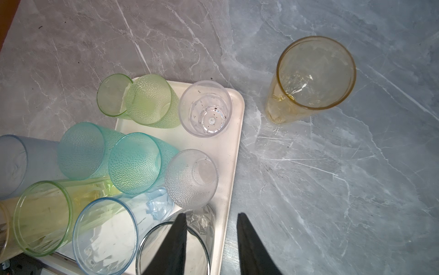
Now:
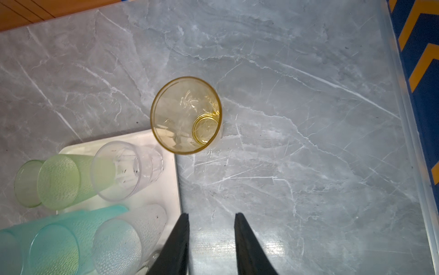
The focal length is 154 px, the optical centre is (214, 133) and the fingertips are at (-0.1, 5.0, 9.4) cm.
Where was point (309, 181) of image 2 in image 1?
[369, 190]
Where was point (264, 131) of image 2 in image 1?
[338, 128]
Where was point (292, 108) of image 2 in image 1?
[372, 116]
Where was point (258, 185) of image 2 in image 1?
[316, 177]
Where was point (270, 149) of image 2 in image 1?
[338, 147]
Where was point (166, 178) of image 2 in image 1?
[226, 138]
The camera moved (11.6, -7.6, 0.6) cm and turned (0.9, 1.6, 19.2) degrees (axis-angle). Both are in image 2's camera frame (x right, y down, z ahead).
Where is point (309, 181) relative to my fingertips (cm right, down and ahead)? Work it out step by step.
Same point in image 1: (369, 190)
Lens distortion: small
Corrected for the turn = (369, 190) rotated by (-0.9, -1.6, -19.2) degrees = (371, 139)
Shift in x = 371 - 309 = 62 px
Pixels from centre = 371 - 214 = 157 px
Depth = (focal length * move right - pixels from centre * move ahead) / shift = (154 * 11.6 - 157 * 0.6) / 62 = (1786.4 - 94.2) / 62 = 1692.2 / 62 = 27.3 cm
Right of the camera ≈ 16.8 cm
Down from the camera ≈ 8.0 cm
Offset = (right, down, depth) - fingertips = (16.8, 8.0, 27.3) - (-0.1, 5.0, 9.4) = (16.9, 3.0, 17.9) cm
Between the fingers? no
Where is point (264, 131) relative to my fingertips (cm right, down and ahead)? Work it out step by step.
Same point in image 1: (338, 128)
Lens distortion: small
Corrected for the turn = (338, 128) rotated by (-0.9, -1.6, -19.2) degrees = (323, 92)
Shift in x = 323 - 264 = 59 px
Pixels from centre = 323 - 214 = 109 px
Depth = (focal length * move right - pixels from centre * move ahead) / shift = (154 * 11.6 - 109 * 0.6) / 59 = (1786.4 - 65.4) / 59 = 1721 / 59 = 29.2 cm
Right of the camera = (x - centre x) * depth / focal length = (264 - 214) * 29.2 / 154 = 9.5 cm
Down from the camera = (y - centre y) * depth / focal length = (131 - 133) * 29.2 / 154 = -0.4 cm
Offset = (right, down, depth) - fingertips = (9.5, -0.4, 29.2) - (-0.1, 5.0, 9.4) = (9.6, -5.4, 19.8) cm
Between the fingers? no
